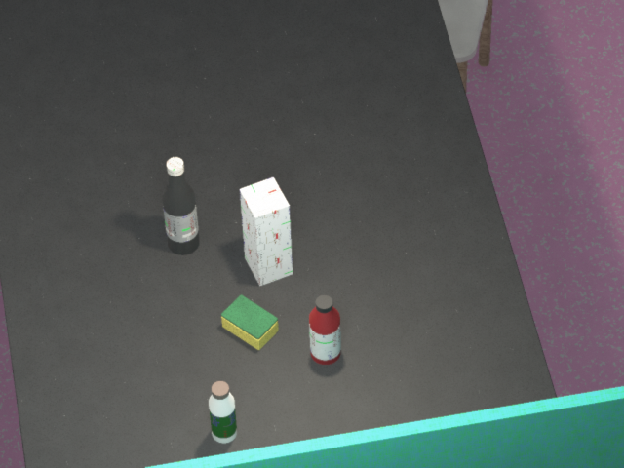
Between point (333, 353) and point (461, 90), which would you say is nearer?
point (333, 353)

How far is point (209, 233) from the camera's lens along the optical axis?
4.483 m

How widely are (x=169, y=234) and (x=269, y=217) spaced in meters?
0.248

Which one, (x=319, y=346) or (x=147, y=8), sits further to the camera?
(x=147, y=8)

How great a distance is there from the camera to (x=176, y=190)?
432.3cm

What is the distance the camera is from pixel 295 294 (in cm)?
439.1

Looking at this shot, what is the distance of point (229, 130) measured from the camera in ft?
15.212

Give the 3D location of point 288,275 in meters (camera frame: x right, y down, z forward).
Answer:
(-0.044, 0.076, 4.416)

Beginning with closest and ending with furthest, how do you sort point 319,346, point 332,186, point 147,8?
point 319,346, point 332,186, point 147,8

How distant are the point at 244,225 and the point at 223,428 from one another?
0.402 meters

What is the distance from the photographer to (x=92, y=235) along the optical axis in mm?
4487

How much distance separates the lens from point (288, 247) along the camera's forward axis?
171.27 inches

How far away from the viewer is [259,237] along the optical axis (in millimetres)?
4292

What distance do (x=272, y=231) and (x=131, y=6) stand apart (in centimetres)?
77.2

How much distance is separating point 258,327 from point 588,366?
50.78 inches

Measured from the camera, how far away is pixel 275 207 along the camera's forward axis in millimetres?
4255

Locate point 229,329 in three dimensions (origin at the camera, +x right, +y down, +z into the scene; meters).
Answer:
(-0.149, 0.172, 4.336)

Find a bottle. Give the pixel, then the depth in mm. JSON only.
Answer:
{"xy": [222, 413], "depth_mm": 4125}
